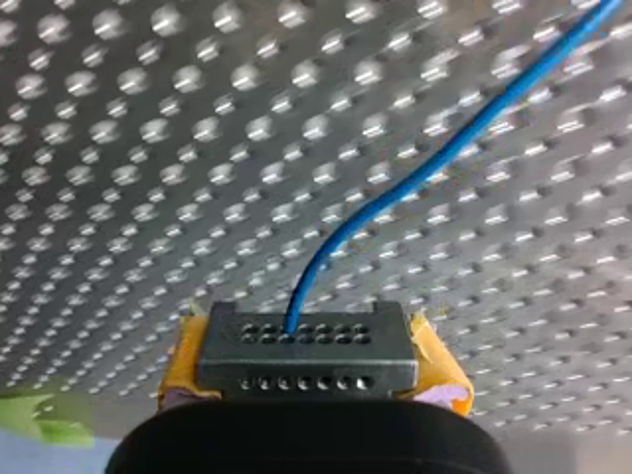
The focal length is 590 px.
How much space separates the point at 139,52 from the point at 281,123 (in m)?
0.05

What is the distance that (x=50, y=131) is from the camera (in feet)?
0.73

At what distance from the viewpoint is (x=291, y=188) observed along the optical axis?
22.4 cm

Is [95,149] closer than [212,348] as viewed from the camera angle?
No

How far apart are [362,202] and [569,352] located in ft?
0.41

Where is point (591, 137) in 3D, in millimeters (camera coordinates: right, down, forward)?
(86, -31, 190)

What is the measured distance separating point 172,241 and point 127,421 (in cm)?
19.4

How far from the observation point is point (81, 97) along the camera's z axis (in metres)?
0.21

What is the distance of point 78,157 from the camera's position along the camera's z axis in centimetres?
22.9

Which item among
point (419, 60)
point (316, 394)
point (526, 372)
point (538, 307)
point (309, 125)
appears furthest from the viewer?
point (526, 372)

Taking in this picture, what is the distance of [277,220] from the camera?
0.24m

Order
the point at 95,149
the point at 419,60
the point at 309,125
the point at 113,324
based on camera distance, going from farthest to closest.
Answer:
the point at 113,324 > the point at 95,149 > the point at 309,125 > the point at 419,60

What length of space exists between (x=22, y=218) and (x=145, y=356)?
108mm

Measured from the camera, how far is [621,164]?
19.6 centimetres

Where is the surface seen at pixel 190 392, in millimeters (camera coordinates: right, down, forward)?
(-23, 28, 106)

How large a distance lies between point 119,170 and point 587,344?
0.689 ft

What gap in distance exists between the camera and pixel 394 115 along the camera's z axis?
195mm

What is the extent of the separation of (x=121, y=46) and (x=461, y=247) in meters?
0.14

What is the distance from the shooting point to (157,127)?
21.3 cm

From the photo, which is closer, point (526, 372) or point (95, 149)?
point (95, 149)

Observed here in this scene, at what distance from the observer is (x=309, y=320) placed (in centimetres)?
11.8

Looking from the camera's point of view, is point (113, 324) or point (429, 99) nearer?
point (429, 99)

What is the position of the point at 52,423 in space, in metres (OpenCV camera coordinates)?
(-0.185, 0.131, 0.408)
